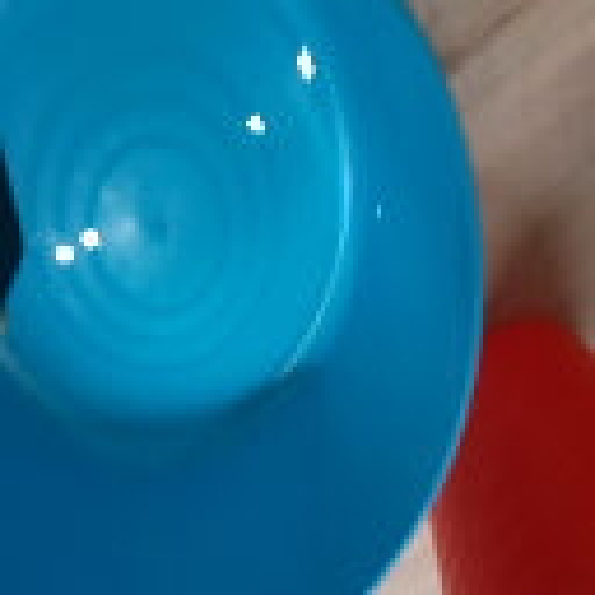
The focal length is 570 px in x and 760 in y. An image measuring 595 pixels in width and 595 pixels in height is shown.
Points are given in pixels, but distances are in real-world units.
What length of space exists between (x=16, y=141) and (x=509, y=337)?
11.9 cm

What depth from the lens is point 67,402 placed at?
14.1 centimetres

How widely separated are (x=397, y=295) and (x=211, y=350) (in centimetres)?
4.9

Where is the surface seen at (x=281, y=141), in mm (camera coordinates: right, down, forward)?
(-4, -25, 124)

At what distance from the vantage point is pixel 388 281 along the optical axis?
0.12 metres

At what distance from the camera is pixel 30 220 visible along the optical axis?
0.12 meters

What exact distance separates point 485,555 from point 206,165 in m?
0.09

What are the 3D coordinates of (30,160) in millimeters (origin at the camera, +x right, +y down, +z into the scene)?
(-55, -21, 119)

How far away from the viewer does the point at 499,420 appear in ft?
0.43

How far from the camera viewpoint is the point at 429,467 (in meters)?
0.11

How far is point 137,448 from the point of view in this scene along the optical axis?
0.14m

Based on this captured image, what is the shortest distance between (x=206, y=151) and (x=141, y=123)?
1.4 cm

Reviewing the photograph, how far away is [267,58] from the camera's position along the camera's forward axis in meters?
0.12

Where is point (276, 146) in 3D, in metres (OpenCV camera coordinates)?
(-0.005, -0.024, 0.125)

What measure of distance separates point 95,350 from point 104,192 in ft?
0.10

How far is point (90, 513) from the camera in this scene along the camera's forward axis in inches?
5.29

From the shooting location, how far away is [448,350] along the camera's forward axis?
0.355 ft

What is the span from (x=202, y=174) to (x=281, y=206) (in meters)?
0.02
